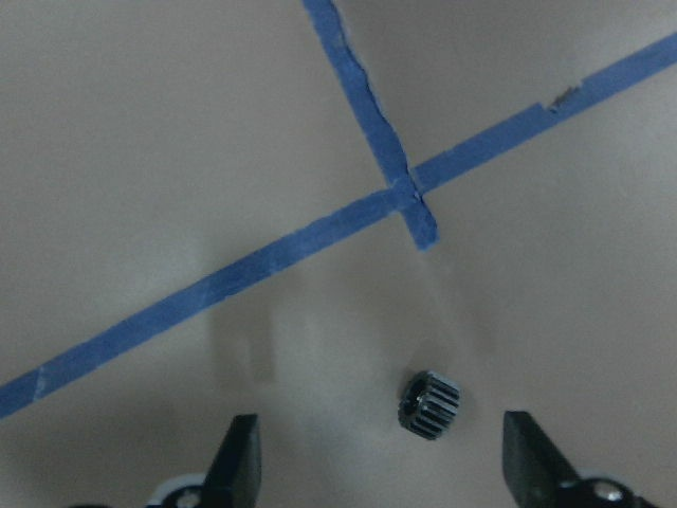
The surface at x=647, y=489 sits 20 centimetres from the camera.
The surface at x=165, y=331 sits 17 centimetres from the camera.
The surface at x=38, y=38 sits 15 centimetres from the camera.
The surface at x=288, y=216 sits 17 centimetres from the camera.
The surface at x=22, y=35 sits 15 centimetres from the camera.
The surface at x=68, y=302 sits 16 centimetres from the camera.
